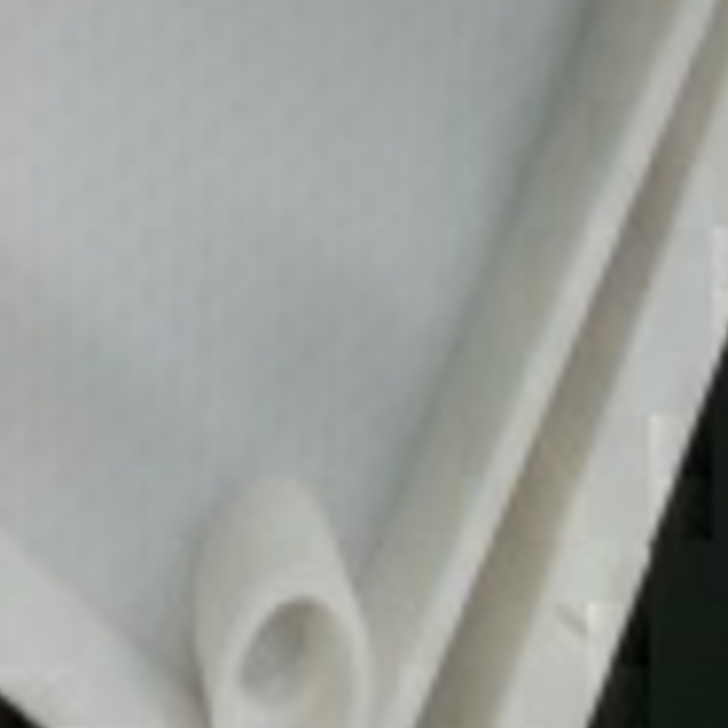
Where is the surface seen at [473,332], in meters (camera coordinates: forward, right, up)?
(0.277, 0.024, 0.004)

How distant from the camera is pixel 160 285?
0.829 ft

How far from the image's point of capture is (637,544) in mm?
274

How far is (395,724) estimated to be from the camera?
0.865 feet

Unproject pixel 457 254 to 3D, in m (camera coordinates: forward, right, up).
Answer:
(0.274, 0.021, 0.014)

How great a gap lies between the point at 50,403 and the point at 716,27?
144 mm

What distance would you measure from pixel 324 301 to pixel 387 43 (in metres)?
0.034

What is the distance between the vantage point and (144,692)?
0.845 ft

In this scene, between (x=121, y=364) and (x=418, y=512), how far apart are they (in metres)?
0.068

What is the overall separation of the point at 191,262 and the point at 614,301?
0.293ft

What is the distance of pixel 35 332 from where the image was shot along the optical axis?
246mm

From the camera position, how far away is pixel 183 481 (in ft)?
0.862

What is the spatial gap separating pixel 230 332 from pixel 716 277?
0.102 metres

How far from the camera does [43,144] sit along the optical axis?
23.9 centimetres

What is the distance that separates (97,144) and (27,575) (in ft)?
0.171

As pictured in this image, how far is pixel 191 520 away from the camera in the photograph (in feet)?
0.869

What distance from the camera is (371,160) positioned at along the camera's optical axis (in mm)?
263

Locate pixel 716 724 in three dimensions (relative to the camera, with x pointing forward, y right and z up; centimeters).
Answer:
(32.8, 9.0, -5.1)
